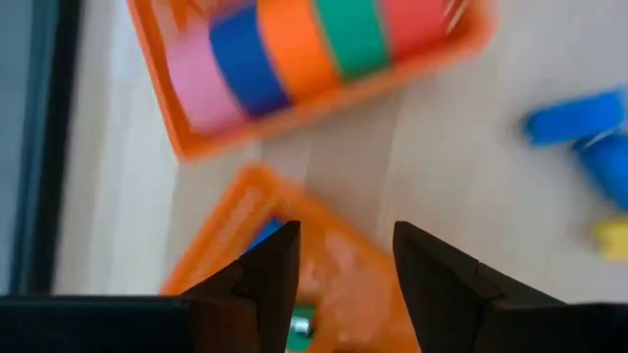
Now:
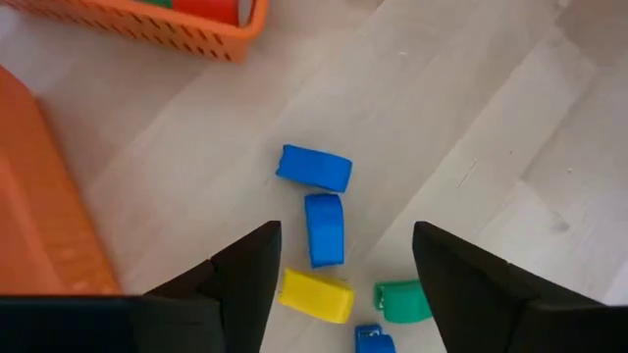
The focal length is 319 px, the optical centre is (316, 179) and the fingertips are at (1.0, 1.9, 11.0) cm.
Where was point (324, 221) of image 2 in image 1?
[612, 163]
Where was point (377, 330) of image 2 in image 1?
out of view
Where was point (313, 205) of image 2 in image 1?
[594, 156]
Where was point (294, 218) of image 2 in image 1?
[570, 176]
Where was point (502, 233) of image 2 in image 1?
out of view
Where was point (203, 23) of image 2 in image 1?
[426, 60]
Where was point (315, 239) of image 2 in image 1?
[611, 184]
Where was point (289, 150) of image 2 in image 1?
[541, 117]
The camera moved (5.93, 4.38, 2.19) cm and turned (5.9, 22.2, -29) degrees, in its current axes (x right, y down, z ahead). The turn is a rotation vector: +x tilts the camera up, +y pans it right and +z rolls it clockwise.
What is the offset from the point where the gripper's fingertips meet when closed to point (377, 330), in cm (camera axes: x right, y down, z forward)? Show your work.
Same point in image 1: out of view, so can't triangulate
Estimated depth ≈ 17.8 cm
Right of the camera = (x − centre x) × depth / focal length = (377 − 316) × 17.8 / 319 = 3.4 cm
Down from the camera = (y − centre y) × depth / focal length = (330 − 179) × 17.8 / 319 = 8.4 cm
Offset = (right, down, depth) − fingertips = (3.4, 8.4, 17.8) − (1.0, 1.9, 11.0) = (2.4, 6.5, 6.8) cm
If I closed now, would that point be between the fingertips? no
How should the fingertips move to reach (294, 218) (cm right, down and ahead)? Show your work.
Same point in image 1: (570, 176)
Lens distortion: small
With the camera's turn undone = (570, 176) rotated by (-5.9, -22.2, 29) degrees = (385, 282)
Parallax in x = 385 − 294 = 91 px
Pixels from centre = 385 − 316 = 69 px
Depth = (focal length × move right − pixels from centre × move ahead) / parallax = (319 × 5.93 − 69 × 2.19) / 91 = (1891.67 − 151.11) / 91 = 1740.56 / 91 = 19.1 cm
Right of the camera = (x − centre x) × depth / focal length = (294 − 316) × 19.1 / 319 = -1.3 cm
Down from the camera = (y − centre y) × depth / focal length = (218 − 179) × 19.1 / 319 = 2.3 cm
Offset = (right, down, depth) − fingertips = (-1.3, 2.3, 19.1) − (1.0, 1.9, 11.0) = (-2.3, 0.4, 8.1) cm
If I closed now, would that point be between the fingertips? no
